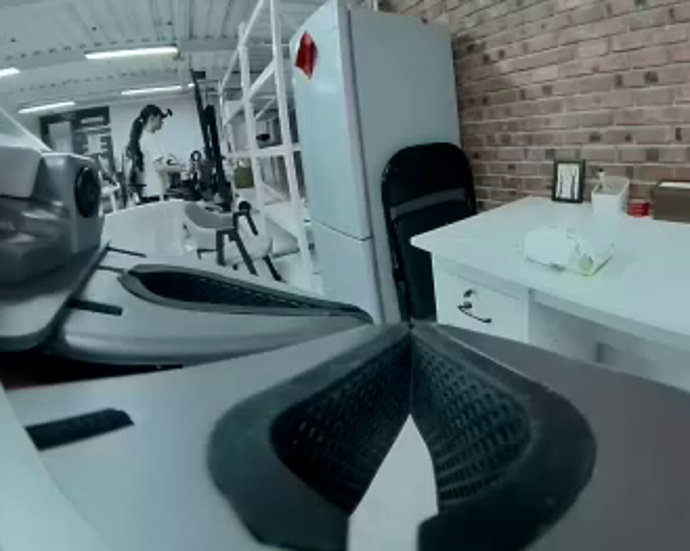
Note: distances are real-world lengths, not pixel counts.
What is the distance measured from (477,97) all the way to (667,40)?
76.8 centimetres

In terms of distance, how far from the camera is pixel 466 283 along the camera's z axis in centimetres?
76.6

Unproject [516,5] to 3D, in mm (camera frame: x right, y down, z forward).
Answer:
(594, -950, 739)

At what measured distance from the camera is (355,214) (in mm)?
1100

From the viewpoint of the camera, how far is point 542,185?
985mm

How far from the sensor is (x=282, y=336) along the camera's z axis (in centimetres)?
10.0

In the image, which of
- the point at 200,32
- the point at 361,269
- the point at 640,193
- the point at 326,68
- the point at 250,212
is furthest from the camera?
the point at 200,32

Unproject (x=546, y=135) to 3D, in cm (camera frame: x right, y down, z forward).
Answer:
(70.5, -46.6, 88.4)

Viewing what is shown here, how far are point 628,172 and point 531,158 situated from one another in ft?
1.204

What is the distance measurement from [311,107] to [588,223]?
1066 mm

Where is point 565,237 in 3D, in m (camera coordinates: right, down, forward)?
(0.404, -0.049, 0.499)

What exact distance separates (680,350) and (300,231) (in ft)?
4.976

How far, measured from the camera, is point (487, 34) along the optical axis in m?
0.905

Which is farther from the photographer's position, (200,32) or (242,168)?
(200,32)

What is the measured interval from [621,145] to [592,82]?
22.8 cm

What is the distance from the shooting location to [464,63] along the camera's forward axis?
1.065m

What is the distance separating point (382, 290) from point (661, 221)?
3.055 feet

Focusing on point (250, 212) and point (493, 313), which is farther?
point (250, 212)

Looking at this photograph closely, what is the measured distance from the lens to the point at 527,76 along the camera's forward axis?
2.771ft

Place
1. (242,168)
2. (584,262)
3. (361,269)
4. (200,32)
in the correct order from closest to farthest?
(584,262) → (361,269) → (242,168) → (200,32)

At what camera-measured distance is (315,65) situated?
1.000 m

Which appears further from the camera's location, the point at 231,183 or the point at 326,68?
the point at 231,183

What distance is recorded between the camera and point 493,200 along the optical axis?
121.9 centimetres
